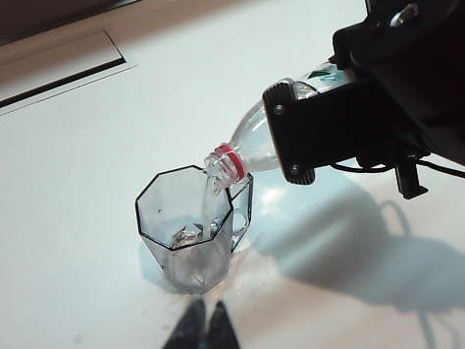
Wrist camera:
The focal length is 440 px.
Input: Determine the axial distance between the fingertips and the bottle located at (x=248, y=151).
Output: In the pointing direction, the distance still to close between the jaws and the bottle located at (x=248, y=151) is 228 millimeters.
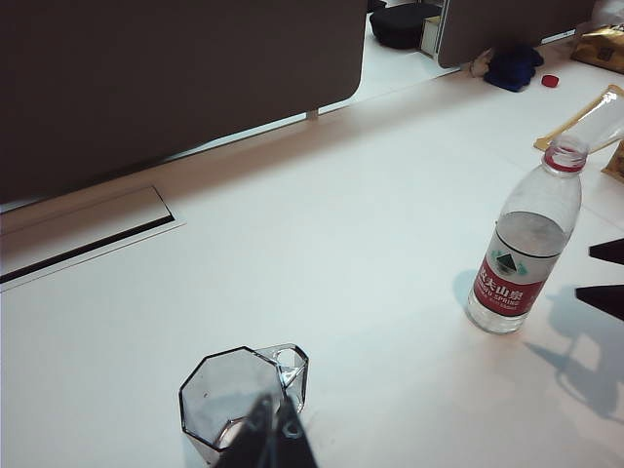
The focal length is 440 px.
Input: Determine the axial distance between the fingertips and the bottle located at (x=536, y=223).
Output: In the pointing direction, the distance still to close between the jaws and the bottle located at (x=536, y=223) is 280 millimeters.
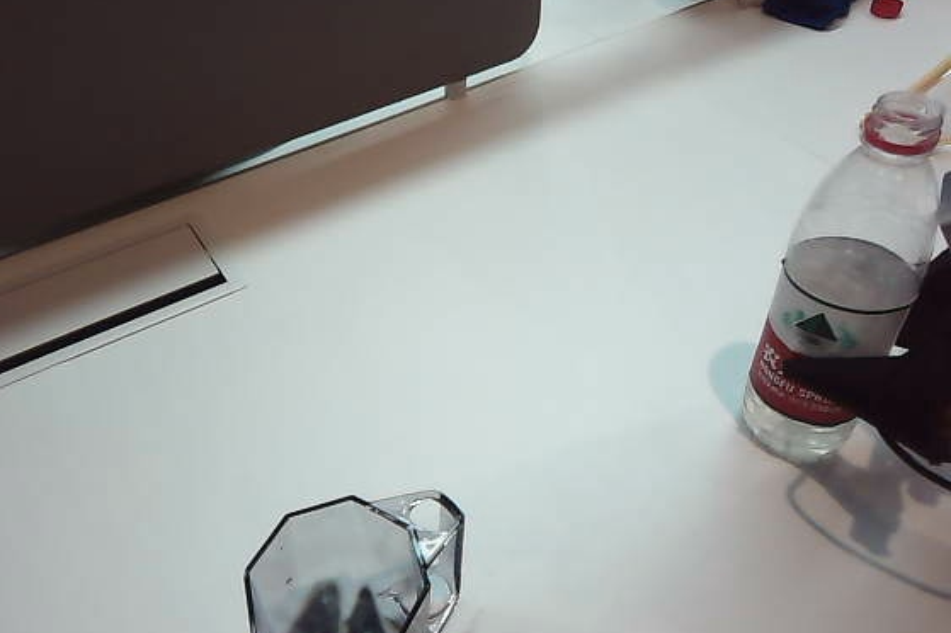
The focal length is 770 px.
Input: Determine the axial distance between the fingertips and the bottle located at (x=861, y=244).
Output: In the pointing direction, the distance still to close between the jaws and the bottle located at (x=861, y=244) is 277 millimeters.
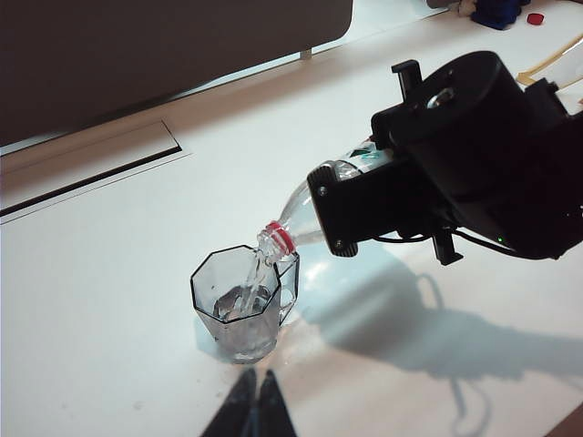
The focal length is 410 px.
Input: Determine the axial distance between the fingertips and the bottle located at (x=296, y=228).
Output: In the pointing direction, the distance still to close between the jaws and the bottle located at (x=296, y=228) is 227 millimeters.
